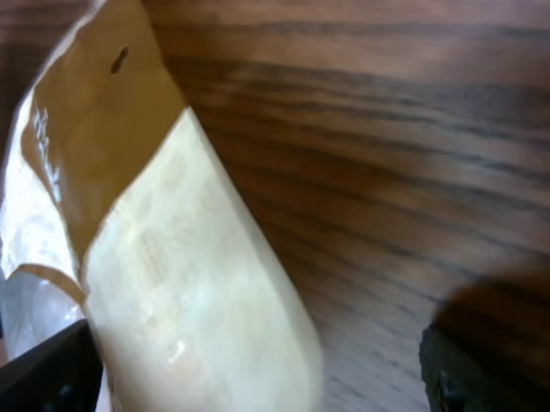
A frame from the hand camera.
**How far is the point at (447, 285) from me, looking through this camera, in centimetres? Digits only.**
9.4

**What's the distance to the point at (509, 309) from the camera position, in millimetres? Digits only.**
87

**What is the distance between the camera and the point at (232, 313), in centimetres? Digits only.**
12.7

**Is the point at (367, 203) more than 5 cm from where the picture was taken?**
Yes

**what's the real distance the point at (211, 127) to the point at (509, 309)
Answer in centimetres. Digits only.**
10.2

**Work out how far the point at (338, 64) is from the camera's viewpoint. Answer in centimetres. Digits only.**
10.0

